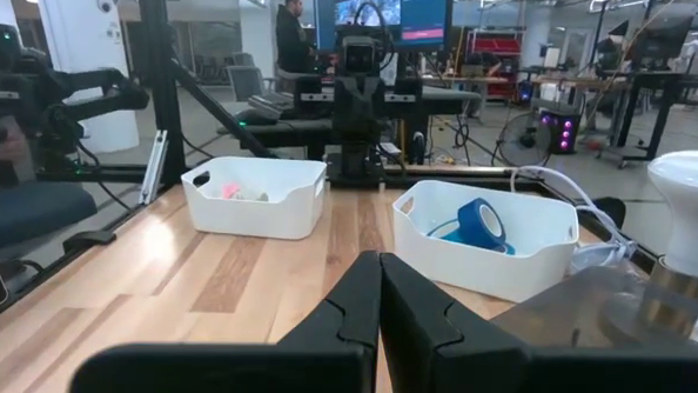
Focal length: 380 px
Along the optical axis, what's the offset from the point at (259, 204) to the point at (623, 37)?
=> Roughly 3777 mm
Checking: how far is the point at (215, 298) from my camera right now?
=> Roughly 402 mm
camera to the point at (346, 260) distance pls
=> Roughly 486 mm
